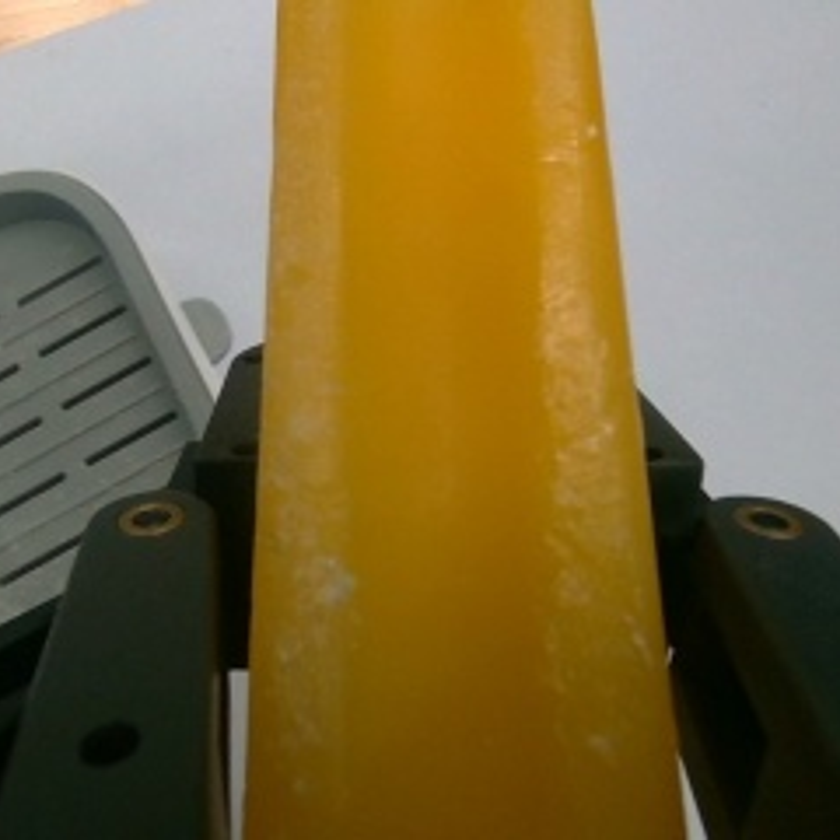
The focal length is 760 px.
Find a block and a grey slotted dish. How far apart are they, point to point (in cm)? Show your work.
Block: at (449, 383), depth ≈ 7.3 cm
Grey slotted dish: at (5, 376), depth ≈ 19.4 cm
Difference across the image ≈ 10.1 cm
Depth difference = 19.4 - 7.3 = 12.1 cm
Distance = √(difference across the image² + depth difference²) = √(10.1² + 12.1²) = 15.8 cm
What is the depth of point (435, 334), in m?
0.074
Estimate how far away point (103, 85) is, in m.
0.268
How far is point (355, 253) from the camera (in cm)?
7.6
